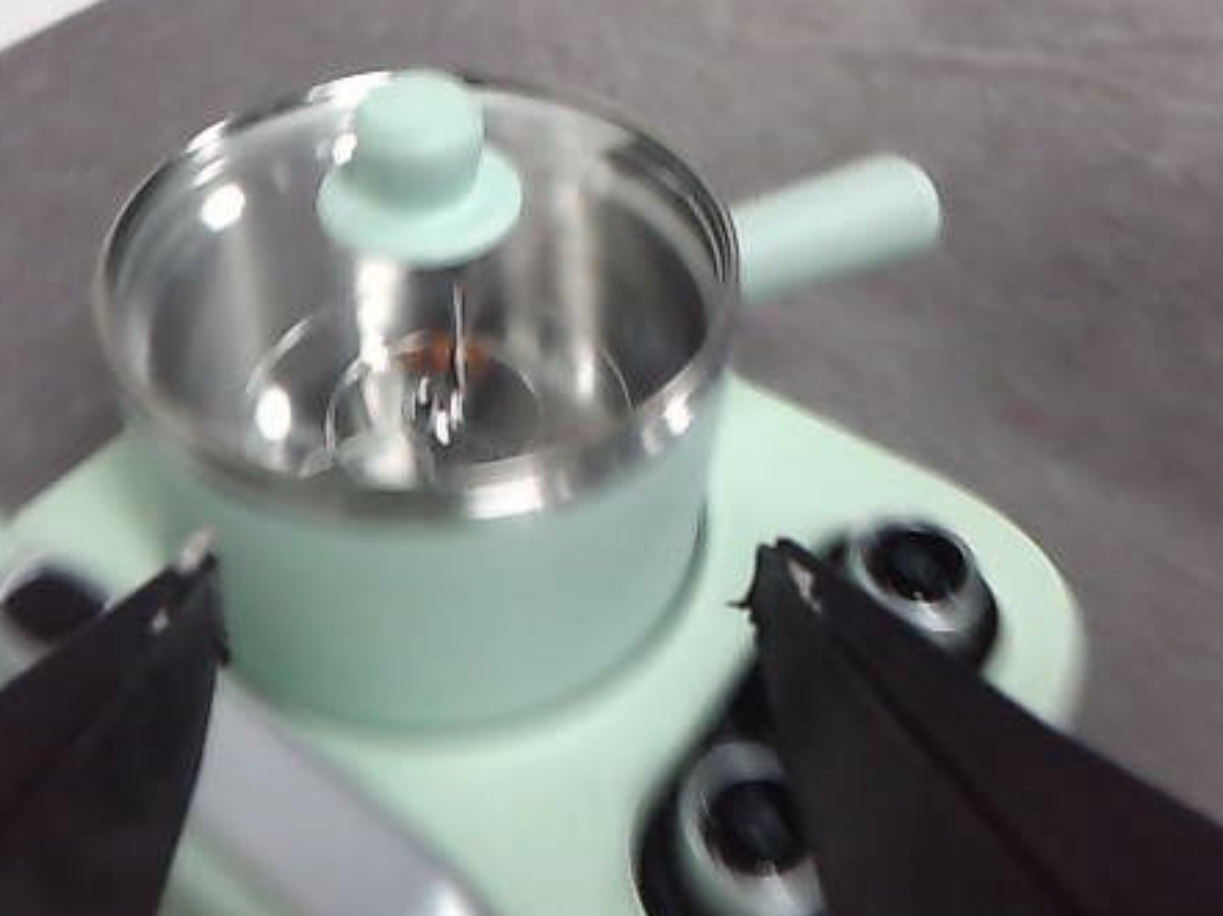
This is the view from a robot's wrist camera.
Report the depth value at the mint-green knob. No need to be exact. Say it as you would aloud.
two hundred ninety millimetres
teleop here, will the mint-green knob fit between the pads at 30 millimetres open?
no
